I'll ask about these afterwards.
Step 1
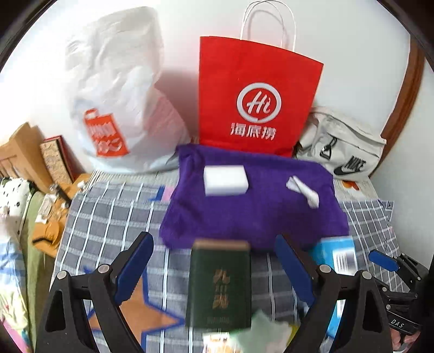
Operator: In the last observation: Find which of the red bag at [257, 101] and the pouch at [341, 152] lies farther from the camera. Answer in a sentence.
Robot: The more distant is the pouch.
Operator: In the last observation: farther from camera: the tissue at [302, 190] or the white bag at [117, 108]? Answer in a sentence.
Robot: That's the tissue.
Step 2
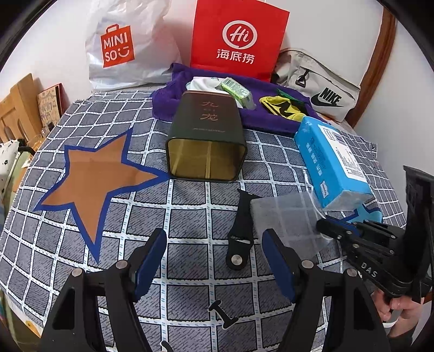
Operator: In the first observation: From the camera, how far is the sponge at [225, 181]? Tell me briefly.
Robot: Approximately 30.9 cm.
